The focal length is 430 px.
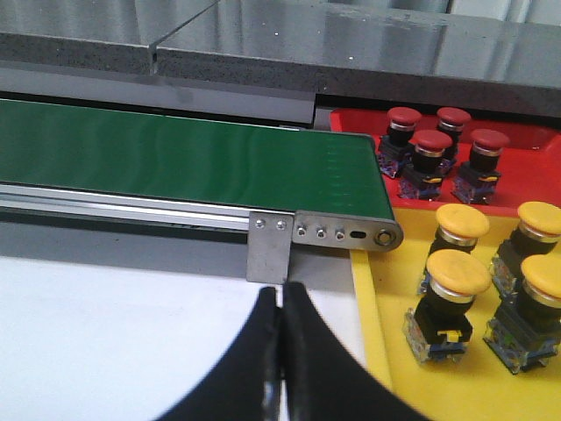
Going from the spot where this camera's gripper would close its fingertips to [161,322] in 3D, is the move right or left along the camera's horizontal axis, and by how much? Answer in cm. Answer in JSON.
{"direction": "left", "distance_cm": 8.6}

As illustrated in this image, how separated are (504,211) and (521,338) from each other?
166 millimetres

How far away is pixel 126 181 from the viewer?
33.3 cm

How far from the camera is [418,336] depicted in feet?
0.96

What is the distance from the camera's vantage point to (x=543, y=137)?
615 mm

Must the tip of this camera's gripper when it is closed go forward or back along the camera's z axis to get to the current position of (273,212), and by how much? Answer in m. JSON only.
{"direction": "forward", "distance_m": 0.201}

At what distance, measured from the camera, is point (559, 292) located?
0.847 ft

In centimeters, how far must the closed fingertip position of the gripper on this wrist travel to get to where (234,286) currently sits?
23.6

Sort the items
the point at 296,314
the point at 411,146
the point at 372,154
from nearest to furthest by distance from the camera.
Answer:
the point at 296,314
the point at 372,154
the point at 411,146

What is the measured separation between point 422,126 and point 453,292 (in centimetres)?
41.6

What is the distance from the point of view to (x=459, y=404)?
271 mm

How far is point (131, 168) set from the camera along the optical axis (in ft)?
1.15

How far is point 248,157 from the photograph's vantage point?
384mm

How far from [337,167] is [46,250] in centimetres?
25.7

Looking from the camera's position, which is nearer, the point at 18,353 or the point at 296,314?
the point at 296,314

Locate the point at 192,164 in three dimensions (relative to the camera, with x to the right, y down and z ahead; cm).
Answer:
(-7.2, -3.0, 36.5)

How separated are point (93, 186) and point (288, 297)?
10.33 inches

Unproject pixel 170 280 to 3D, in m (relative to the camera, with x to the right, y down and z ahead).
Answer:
(-0.086, 0.064, 0.346)

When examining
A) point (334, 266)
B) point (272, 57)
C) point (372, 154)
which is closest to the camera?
point (334, 266)

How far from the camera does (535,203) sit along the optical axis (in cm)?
34.1

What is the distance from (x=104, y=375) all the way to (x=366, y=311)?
176 millimetres

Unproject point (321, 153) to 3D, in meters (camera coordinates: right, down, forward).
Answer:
(0.041, -0.044, 0.404)

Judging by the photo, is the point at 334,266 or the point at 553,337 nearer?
the point at 553,337

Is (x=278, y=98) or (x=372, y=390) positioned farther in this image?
(x=278, y=98)

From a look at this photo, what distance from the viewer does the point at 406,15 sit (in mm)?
1004

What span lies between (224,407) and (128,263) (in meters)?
0.32

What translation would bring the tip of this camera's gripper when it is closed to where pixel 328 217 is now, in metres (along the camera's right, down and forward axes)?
(0.034, -0.020, 0.198)
